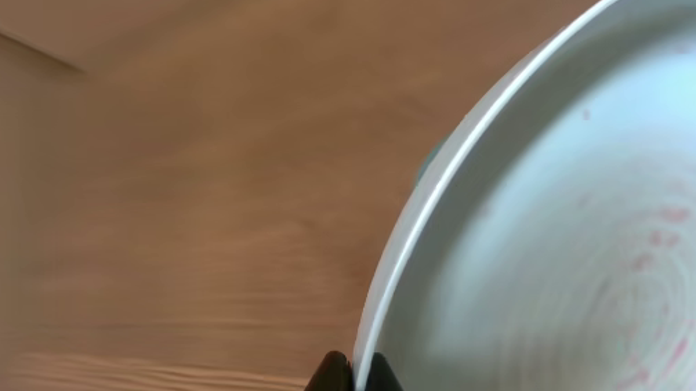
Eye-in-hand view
1. camera to the point at (176, 87) distance pls
Answer in cm.
The depth is 47.7cm.
2. camera to the point at (546, 2) distance pls
Answer in cm.
The depth is 29.1cm.
3. camera to the point at (108, 155) distance pls
Answer in cm.
The depth is 51.8cm.
4. camera to the point at (82, 285) distance pls
Answer in cm.
The depth is 49.7cm.
5. camera to the point at (321, 178) distance pls
Answer in cm.
The depth is 35.5cm.
6. camera to the point at (332, 245) distance pls
Answer in cm.
The depth is 33.7cm.
7. How much distance lies between the point at (108, 155) and the point at (82, 285), point to point in cm?
Roughly 14.9cm in a straight line.
8. Are the camera and the point at (169, 107) separated by more than 23cm? (Y/N)
Y
